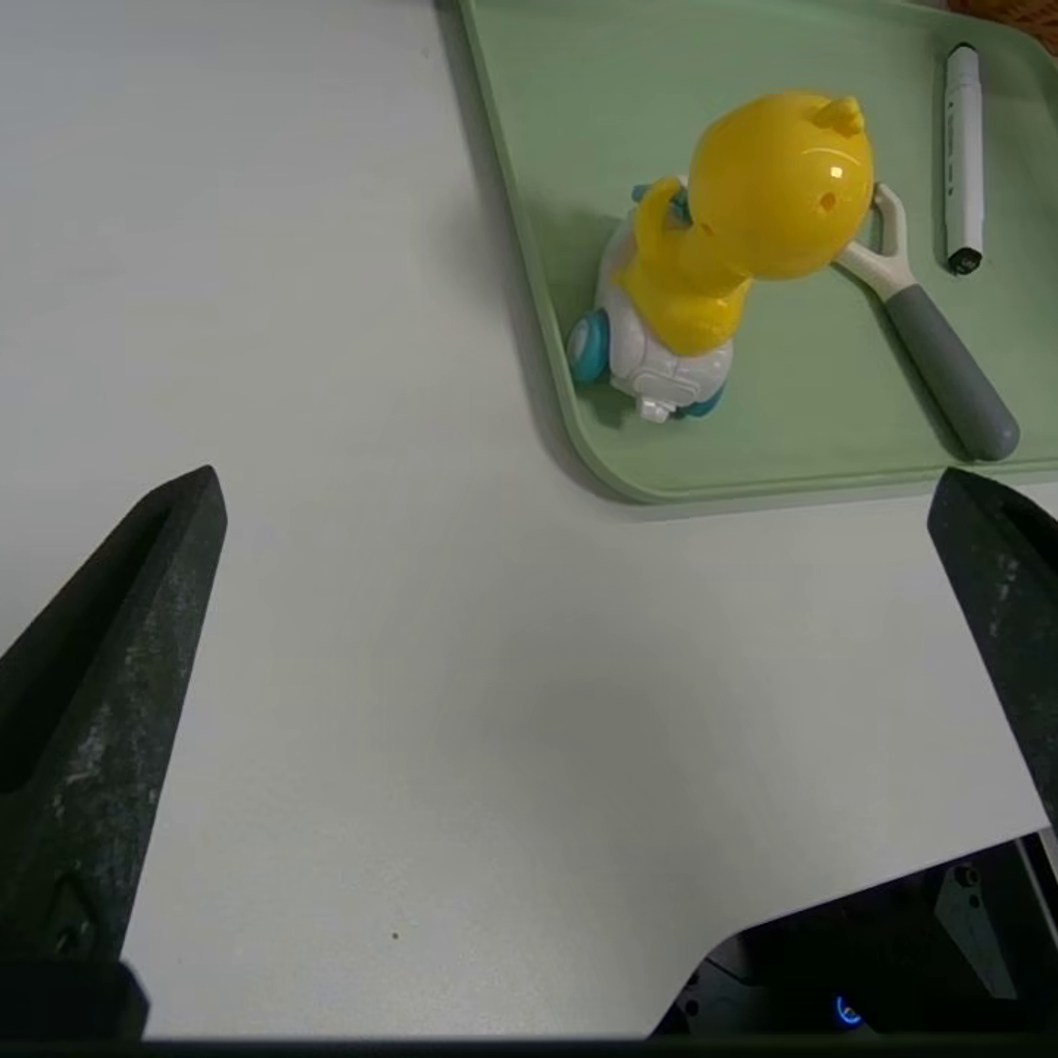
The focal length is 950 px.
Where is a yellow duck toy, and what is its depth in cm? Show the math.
Position in the image: (766, 218)
Endpoints: (610, 376), (839, 98)
Size in pixels = √((839 - 610)² + (376 - 98)²) = 360 px
Physical size ≈ 10.9 cm
Depth = focal length · physical size / size in pixels = 950 · 10.9 / 360 = 28.8 cm
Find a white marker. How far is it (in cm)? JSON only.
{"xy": [961, 63], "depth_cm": 50.4}
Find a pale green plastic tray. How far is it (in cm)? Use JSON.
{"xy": [609, 75], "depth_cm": 41.1}
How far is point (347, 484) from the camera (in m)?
0.303
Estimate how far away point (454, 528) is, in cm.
31.2
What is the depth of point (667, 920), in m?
0.295
